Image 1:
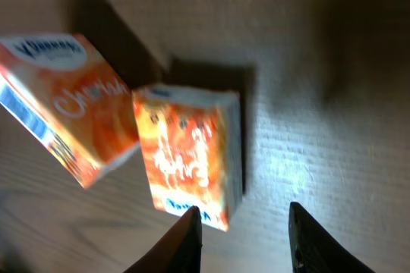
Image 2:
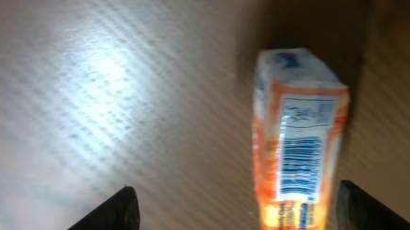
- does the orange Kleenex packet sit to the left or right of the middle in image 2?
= right
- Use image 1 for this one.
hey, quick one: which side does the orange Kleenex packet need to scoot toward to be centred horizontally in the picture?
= right
